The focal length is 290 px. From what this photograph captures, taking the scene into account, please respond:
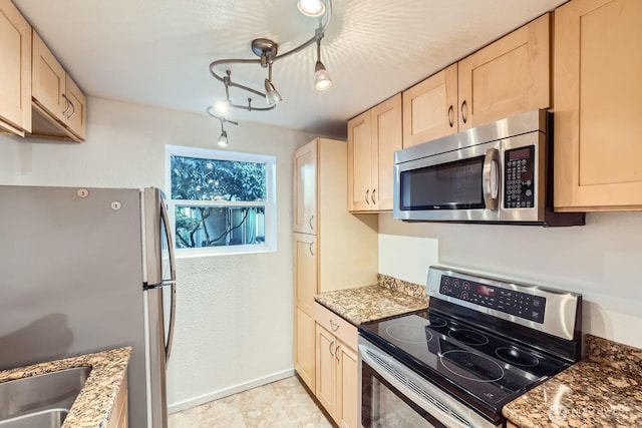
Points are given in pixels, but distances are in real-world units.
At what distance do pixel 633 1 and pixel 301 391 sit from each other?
112 inches

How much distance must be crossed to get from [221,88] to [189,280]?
139 centimetres

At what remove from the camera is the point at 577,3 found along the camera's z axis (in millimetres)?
1009

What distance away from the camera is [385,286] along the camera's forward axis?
7.68 feet

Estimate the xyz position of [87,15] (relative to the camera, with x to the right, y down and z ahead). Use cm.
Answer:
(-89, -76, 110)

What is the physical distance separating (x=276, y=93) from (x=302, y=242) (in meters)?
1.46

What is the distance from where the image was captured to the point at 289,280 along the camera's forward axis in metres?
2.58

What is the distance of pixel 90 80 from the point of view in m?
1.65

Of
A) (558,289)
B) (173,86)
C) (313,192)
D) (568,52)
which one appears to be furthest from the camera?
(313,192)

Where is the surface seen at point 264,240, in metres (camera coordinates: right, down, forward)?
(-0.51, 0.23, 2.59)

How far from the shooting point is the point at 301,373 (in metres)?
2.47

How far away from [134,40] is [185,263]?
1462 mm

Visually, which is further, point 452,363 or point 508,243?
point 508,243

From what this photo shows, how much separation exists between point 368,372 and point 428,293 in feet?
2.01

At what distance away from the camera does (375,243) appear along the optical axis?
2422 mm

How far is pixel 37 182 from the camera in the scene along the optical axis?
176 centimetres

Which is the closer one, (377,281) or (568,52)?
(568,52)

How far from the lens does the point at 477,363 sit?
47.6 inches

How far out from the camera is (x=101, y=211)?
4.29ft

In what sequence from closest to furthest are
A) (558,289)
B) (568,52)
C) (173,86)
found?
(568,52)
(558,289)
(173,86)

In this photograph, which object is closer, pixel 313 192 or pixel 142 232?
pixel 142 232

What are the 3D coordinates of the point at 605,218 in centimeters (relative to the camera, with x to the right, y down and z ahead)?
(116, 2, 118)

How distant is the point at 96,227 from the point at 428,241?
189cm
